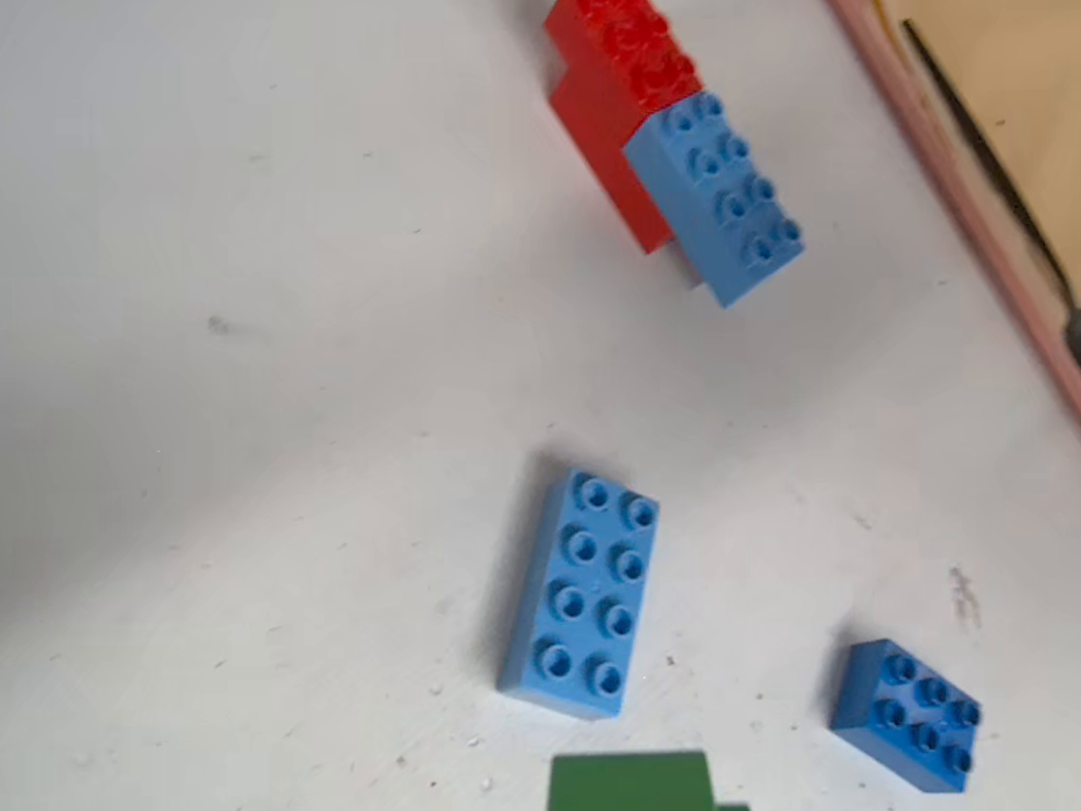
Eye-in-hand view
Would a ruler show the blue lego brick near <566, 671> as wider than 8 cm? Answer yes or no. no
From the image, estimate how long the blue lego brick near <566, 671> really is. Answer in cm. Roughly is fine. Answer in a sentence. The physical length of the blue lego brick near <566, 671> comes to roughly 6 cm.
What's the distance from my viewpoint to the blue lego brick near <566, 671>, in cm? Roughly is fine. Answer in a sentence. The estimated depth of the blue lego brick near <566, 671> from the camera is 25 cm.
